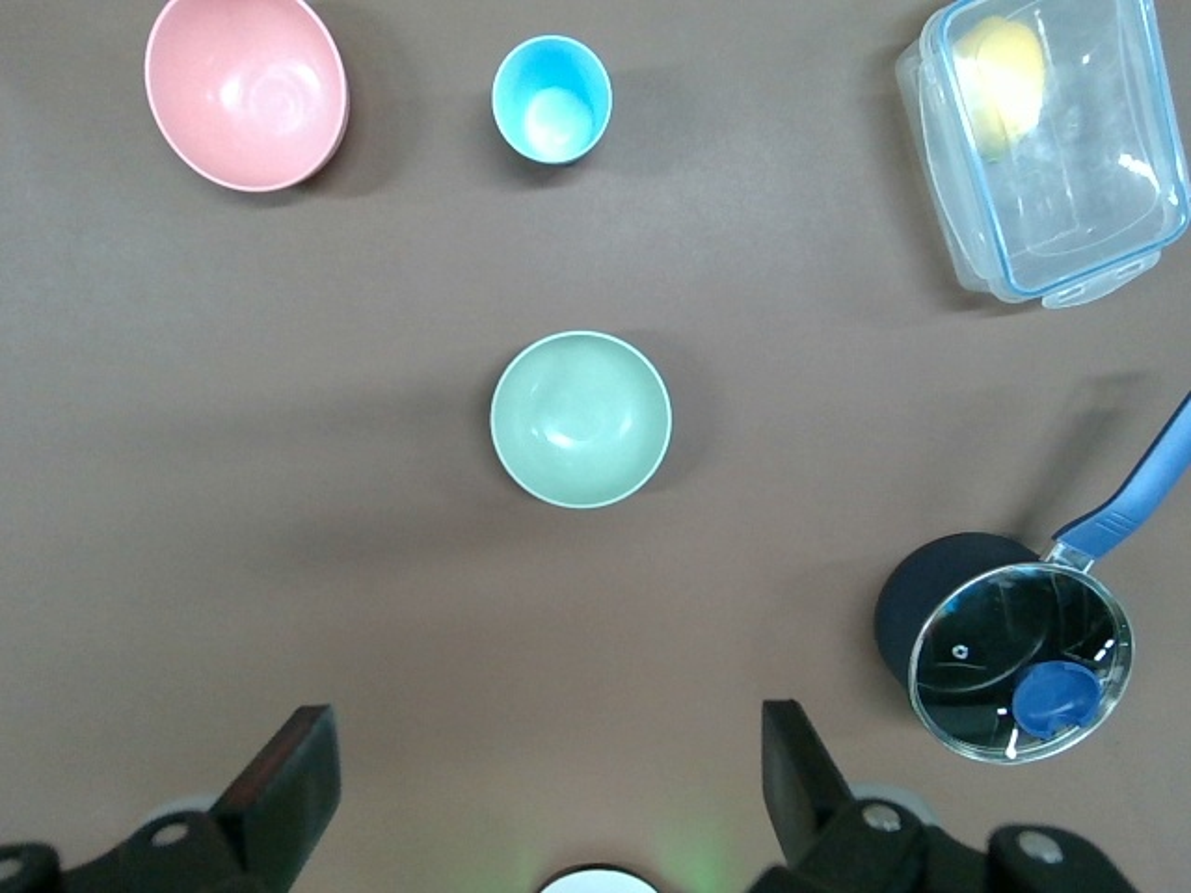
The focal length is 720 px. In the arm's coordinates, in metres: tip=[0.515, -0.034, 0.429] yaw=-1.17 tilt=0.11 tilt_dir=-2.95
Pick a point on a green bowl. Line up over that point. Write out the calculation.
Green bowl: pixel (581, 400)
Going straight down, the gripper lands at: (593, 406)
Offset right in the image: about -0.009 m
Offset up in the image: about 0.004 m
Image right, in the arm's axes = (cos(yaw), sin(yaw)) = (cos(-1.17), sin(-1.17)) = (0.390, -0.921)
Image up, in the arm's axes = (-sin(yaw), cos(yaw)) = (0.921, 0.390)
Move = offset right * image right + offset up * image up = -0.009 * (0.390, -0.921) + 0.004 * (0.921, 0.390) = (0.000, 0.010) m
Target = tip + move = (0.515, -0.034) + (0.000, 0.010) = (0.515, -0.024) m
Distance to move = sqrt(0.000^2 + 0.010^2) = 0.010 m
Lined up to begin with (within 0.02 m)? 0.010 < 0.02, so yes
